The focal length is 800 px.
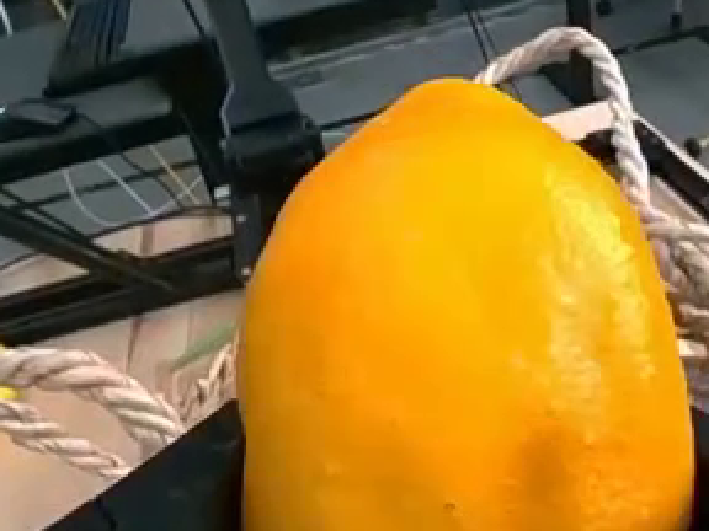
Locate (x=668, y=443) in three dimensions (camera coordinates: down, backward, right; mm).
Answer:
(18, -80, 32)

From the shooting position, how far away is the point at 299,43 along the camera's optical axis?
104.9cm

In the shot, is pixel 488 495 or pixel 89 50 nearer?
pixel 488 495

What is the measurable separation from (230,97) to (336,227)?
2.092ft

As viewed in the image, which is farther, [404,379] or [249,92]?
[249,92]

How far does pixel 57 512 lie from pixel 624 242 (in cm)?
59.3

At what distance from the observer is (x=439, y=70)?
10.490 feet

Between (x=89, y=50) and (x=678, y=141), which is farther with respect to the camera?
(x=678, y=141)

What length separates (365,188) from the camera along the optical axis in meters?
0.087

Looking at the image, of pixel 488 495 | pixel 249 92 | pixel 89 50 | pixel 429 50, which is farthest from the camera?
pixel 429 50

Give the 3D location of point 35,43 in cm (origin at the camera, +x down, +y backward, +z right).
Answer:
(-36.7, -135.0, -52.6)

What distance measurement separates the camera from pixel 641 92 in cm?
272.1

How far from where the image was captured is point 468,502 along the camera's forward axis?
2.97 inches

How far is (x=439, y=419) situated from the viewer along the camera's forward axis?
0.076 m

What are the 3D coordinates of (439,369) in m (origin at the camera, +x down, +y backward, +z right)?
(0.010, -0.077, 0.008)

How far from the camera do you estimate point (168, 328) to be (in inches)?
29.44

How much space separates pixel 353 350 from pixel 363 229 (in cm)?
1.3

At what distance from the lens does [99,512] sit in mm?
71

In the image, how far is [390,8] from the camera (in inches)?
41.63

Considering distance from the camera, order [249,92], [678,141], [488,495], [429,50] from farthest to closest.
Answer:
[429,50], [678,141], [249,92], [488,495]

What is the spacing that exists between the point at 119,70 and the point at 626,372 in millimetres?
1117
